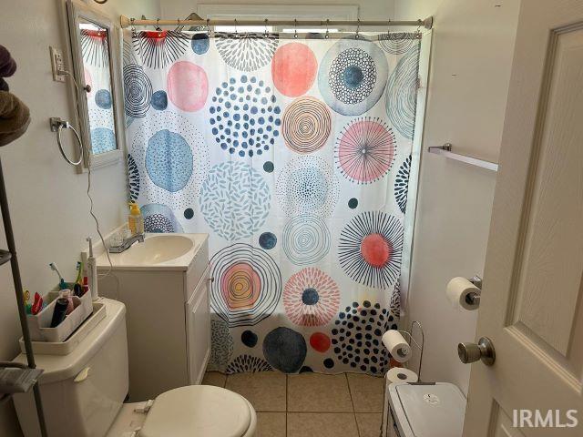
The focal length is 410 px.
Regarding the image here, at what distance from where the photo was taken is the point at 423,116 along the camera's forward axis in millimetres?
2096

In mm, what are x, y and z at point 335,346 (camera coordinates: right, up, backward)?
(259, -751, -2422)

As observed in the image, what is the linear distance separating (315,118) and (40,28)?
1.22 metres

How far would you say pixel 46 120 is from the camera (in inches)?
56.6

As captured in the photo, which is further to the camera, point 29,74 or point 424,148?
point 424,148

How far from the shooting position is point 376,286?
7.61 feet

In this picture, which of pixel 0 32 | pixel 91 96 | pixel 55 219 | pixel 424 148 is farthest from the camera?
pixel 424 148

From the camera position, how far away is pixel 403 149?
2150mm

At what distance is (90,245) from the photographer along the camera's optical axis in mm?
1547

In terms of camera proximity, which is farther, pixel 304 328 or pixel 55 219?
pixel 304 328

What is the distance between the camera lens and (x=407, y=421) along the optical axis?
1420 mm

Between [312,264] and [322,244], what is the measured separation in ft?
0.42

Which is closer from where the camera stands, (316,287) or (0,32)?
(0,32)

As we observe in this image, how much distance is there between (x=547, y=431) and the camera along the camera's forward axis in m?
0.74

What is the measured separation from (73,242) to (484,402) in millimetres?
1497

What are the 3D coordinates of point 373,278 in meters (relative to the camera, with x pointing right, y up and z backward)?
(0.46, -0.33, -2.31)

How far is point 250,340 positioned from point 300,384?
37 centimetres

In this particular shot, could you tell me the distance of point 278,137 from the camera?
2.15 metres

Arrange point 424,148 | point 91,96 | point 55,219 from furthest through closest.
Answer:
point 424,148, point 91,96, point 55,219

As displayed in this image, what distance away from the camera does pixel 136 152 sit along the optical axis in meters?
2.16

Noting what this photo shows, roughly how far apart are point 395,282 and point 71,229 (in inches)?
64.0

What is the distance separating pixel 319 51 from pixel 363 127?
44 cm

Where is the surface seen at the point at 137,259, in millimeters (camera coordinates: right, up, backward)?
(-700, -188, -1871)
